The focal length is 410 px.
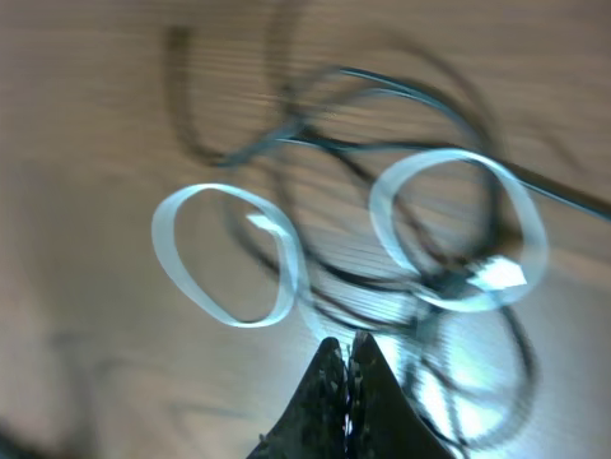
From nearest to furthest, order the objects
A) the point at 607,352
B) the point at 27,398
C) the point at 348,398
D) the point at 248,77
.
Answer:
the point at 348,398 → the point at 607,352 → the point at 248,77 → the point at 27,398

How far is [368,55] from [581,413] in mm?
266

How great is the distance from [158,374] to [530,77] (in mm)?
414

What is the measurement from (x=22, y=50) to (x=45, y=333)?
0.329 metres

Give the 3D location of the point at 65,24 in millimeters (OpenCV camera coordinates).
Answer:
(-244, -209, 437)

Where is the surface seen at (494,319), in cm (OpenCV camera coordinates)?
(12.2, 5.8, 25.7)

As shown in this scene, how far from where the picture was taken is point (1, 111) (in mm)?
515

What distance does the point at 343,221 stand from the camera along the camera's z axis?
0.304 meters

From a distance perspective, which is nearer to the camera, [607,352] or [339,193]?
[607,352]

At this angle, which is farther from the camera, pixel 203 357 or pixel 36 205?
pixel 36 205

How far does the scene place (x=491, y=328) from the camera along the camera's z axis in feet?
0.849

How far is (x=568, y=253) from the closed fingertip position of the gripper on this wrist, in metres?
0.203

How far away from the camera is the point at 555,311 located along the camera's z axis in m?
0.239

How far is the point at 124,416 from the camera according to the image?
464 millimetres

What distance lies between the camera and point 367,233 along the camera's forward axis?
11.62 inches

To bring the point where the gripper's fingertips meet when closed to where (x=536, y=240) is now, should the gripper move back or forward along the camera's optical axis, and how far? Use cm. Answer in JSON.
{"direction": "forward", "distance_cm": 14.5}

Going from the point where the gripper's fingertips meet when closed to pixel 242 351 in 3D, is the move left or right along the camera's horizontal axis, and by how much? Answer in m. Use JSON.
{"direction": "left", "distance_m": 0.061}

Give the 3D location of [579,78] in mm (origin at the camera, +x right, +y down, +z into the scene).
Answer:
(154, -85, 219)

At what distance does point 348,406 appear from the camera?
0.076 m

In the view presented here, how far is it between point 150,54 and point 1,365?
1.580 ft

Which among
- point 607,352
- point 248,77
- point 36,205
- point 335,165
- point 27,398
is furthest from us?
point 27,398

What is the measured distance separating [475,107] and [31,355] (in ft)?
1.935

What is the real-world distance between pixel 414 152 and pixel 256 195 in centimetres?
13.4

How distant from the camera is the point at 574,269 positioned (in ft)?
0.757

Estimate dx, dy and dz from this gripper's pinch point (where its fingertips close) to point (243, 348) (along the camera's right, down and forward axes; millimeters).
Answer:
(-60, 70, 272)

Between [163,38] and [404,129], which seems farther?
[163,38]

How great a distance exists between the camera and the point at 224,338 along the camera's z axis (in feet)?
1.235
